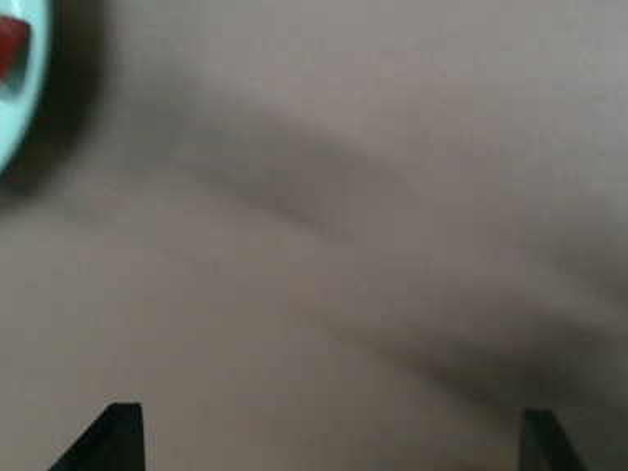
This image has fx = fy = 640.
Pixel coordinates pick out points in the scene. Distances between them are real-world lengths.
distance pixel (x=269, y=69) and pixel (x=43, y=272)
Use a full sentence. The direct distance between pixel (x=269, y=69) and pixel (x=43, y=272) works out to 5 in.
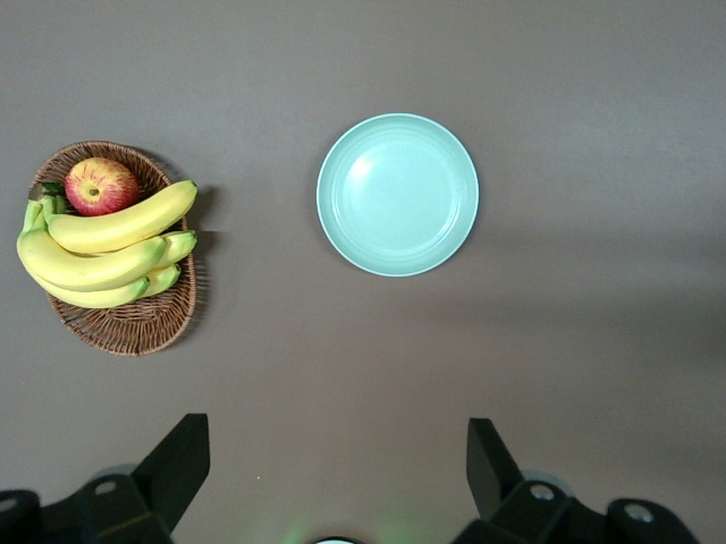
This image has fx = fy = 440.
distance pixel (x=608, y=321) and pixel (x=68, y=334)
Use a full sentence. The direct distance between pixel (x=608, y=321) and pixel (x=68, y=334) works out to 30 in.
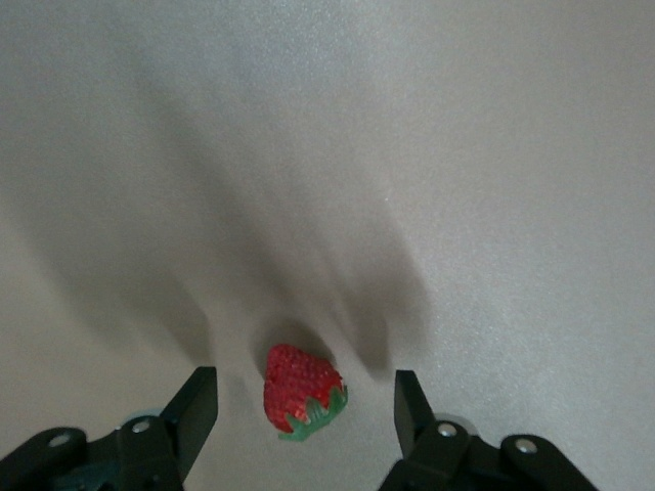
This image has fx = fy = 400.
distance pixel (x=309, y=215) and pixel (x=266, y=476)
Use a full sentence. The direct distance between pixel (x=309, y=215) and pixel (x=266, y=476) works out to 4 in.
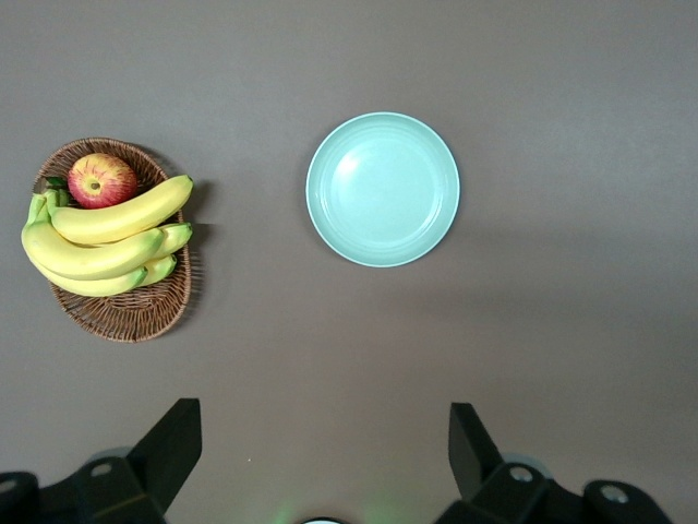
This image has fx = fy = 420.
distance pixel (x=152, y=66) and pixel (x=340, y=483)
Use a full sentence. The direct distance between pixel (x=152, y=66) and pixel (x=340, y=483) works out to 26 in.
